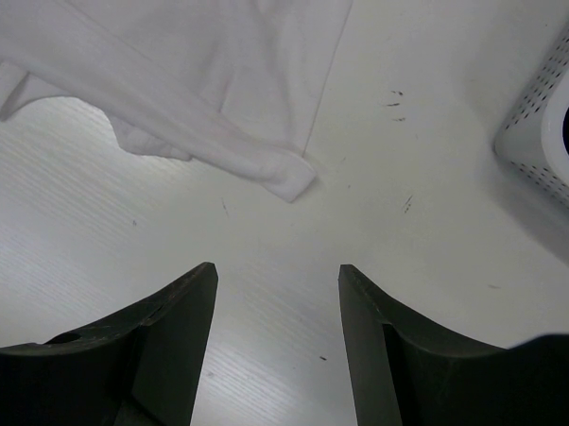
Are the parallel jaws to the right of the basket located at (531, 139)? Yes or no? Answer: no
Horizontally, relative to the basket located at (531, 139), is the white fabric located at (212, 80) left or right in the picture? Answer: left
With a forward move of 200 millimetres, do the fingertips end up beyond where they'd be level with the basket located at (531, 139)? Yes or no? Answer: yes
